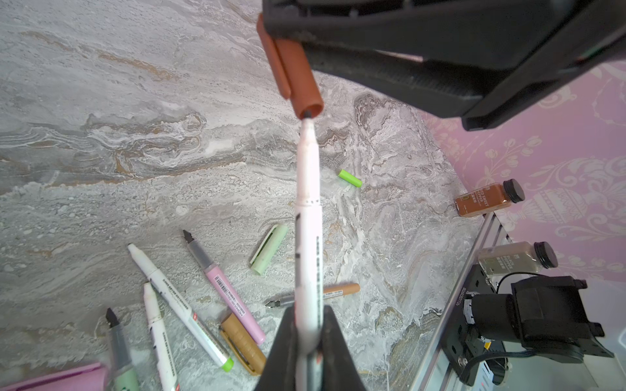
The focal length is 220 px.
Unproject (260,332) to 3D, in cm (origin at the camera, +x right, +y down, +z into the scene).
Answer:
(-4.8, 12.4, 20.8)

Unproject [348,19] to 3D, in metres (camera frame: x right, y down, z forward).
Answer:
(0.011, -0.049, 0.067)

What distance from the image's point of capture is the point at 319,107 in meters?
0.077

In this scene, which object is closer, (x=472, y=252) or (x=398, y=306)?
(x=398, y=306)

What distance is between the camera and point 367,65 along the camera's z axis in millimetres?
81

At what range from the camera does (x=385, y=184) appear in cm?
39.2

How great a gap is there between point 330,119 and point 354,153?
0.068 metres

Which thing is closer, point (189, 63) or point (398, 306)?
point (189, 63)

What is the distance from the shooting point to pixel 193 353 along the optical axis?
0.185m

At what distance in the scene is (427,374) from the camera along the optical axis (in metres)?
0.297

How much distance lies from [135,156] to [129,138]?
19 millimetres

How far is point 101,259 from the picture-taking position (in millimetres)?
176

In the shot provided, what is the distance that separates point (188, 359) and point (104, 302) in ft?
0.256

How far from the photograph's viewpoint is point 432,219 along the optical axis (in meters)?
0.428

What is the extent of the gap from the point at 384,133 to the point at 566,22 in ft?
1.370

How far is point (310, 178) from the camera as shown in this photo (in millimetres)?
80

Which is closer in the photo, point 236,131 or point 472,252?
point 236,131

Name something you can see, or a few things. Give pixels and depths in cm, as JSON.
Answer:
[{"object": "grey marbled worktop", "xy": [101, 142], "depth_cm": 20.3}, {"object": "slim white plastic marker pen", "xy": [307, 203], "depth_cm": 7.9}, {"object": "short rust-brown plastic pen cap", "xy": [300, 77], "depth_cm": 7.6}]
